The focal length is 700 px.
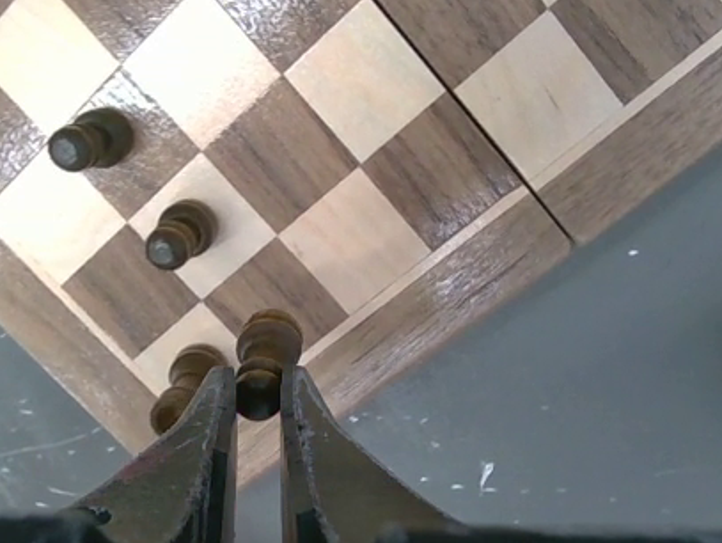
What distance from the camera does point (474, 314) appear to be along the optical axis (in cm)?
19.7

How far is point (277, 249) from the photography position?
0.19 meters

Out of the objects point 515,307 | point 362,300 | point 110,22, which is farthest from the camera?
point 515,307

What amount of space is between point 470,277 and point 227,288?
67 mm

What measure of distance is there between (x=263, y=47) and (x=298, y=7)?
13 mm

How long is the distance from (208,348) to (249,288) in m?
0.02

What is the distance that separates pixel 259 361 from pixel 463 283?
0.07 m

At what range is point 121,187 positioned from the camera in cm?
18.7

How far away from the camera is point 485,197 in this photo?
186mm

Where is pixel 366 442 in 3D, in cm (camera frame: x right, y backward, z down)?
(0.1, -23.9, 5.9)

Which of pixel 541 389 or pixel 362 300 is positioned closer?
pixel 362 300

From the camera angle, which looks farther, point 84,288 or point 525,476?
point 525,476

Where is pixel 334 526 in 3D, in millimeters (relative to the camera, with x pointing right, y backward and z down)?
(-3, -69, 26)

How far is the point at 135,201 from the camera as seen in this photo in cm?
18.8

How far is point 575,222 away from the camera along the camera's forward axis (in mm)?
188

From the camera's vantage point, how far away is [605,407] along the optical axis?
233 mm

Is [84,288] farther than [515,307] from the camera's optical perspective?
No

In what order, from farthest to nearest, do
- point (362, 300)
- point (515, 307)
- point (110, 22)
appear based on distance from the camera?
point (515, 307) > point (362, 300) > point (110, 22)

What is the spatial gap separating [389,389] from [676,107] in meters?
0.12

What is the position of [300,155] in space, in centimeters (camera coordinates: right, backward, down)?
(-1.6, -18.4, -3.1)

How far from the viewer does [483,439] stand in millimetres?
237

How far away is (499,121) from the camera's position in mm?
181

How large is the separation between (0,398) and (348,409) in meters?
0.13
